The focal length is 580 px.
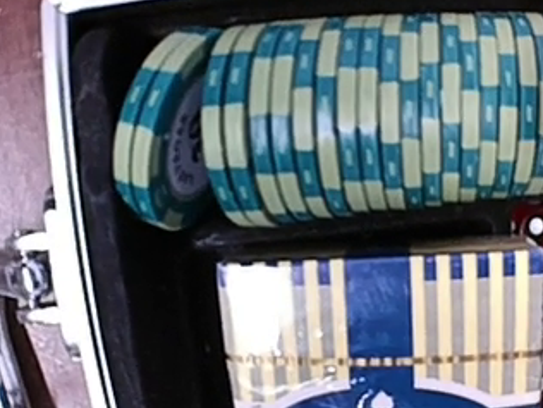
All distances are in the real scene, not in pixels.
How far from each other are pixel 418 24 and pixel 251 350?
0.072 metres

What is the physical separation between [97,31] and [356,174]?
0.178 ft

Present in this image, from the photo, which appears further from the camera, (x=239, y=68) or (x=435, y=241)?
(x=435, y=241)

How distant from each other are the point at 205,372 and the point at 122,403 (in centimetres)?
2.3

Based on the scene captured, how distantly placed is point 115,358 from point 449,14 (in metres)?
0.092

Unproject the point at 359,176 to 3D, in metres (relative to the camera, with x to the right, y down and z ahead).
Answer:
(0.015, -0.005, 0.101)

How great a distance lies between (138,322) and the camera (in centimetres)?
10.5

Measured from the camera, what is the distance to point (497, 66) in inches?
3.84

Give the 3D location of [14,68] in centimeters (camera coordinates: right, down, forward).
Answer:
(-6.5, -3.4, 13.5)

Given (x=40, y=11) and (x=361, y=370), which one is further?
(x=40, y=11)

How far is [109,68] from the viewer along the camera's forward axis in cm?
10.0

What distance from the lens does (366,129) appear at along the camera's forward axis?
0.319 ft

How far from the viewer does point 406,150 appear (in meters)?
0.100

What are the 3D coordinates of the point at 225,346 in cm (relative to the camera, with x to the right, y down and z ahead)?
(-1.0, 2.9, 11.8)

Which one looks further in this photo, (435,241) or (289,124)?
(435,241)

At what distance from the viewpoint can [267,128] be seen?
0.096m

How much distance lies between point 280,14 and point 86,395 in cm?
10.4

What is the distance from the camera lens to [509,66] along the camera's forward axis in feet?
0.320

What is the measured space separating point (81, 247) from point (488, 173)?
0.251 ft

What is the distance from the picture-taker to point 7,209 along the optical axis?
13.8cm

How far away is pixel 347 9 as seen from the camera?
0.112 m
